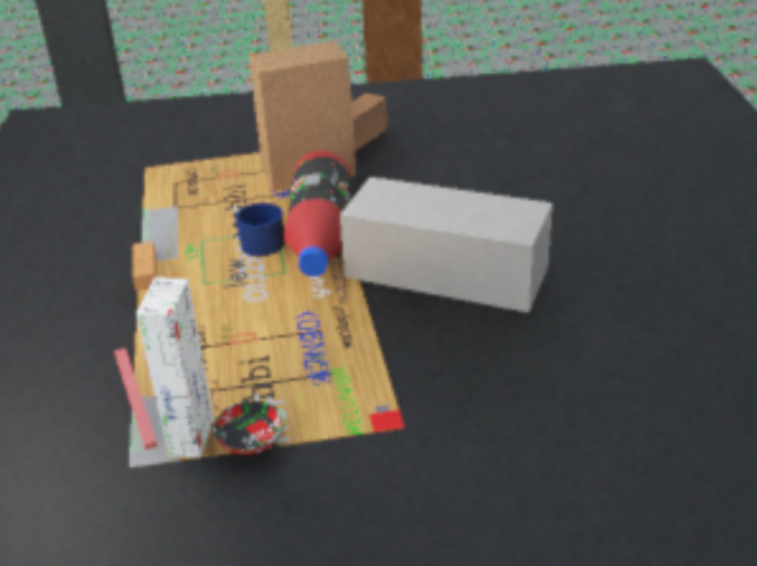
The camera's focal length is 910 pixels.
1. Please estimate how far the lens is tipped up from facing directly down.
Roughly 55°
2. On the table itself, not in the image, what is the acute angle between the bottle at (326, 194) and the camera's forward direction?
Roughly 2°
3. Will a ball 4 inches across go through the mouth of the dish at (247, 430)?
No
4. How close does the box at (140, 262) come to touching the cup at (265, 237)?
Roughly 4 inches
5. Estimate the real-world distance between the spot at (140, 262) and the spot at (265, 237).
Roughly 6 inches
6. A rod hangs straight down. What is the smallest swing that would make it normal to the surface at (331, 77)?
Roughly 90°
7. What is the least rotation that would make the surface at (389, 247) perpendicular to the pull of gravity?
Roughly 90°
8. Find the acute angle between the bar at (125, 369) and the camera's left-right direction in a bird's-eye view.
Roughly 66°
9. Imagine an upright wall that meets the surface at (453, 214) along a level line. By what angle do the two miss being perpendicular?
Roughly 0°
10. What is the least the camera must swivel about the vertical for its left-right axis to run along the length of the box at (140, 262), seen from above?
Roughly 78°
